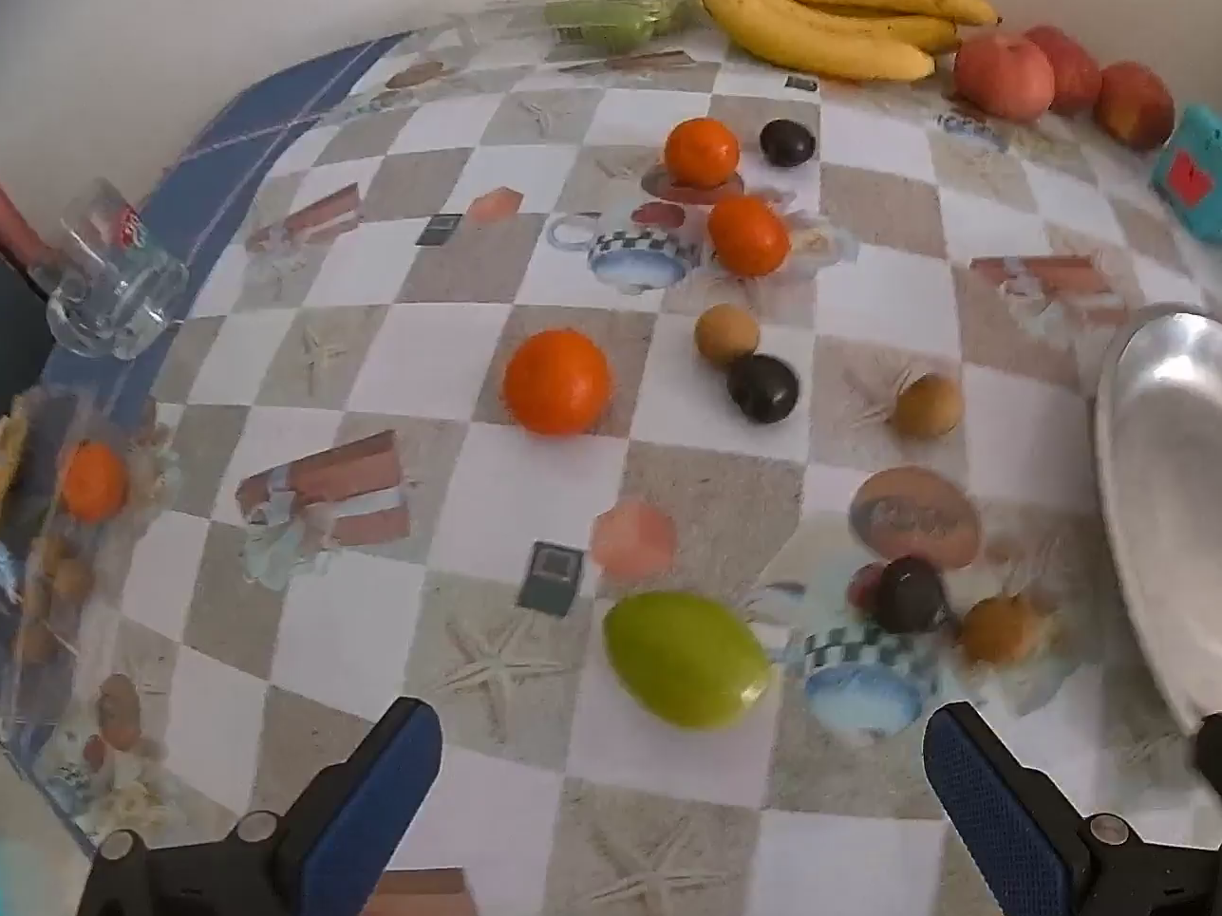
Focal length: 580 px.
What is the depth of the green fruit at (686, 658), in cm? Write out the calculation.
Real span ≈ 4.9 cm
Edges: (626, 598), (742, 713)
Span in pixels = √((742 − 626)² + (713 − 598)²) = 163 px
Distance = focal length × real span / span in pixels = 580 × 4.9 / 163 = 17.4 cm
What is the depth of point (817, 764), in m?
0.180
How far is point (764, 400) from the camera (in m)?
0.203
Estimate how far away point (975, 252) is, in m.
0.244
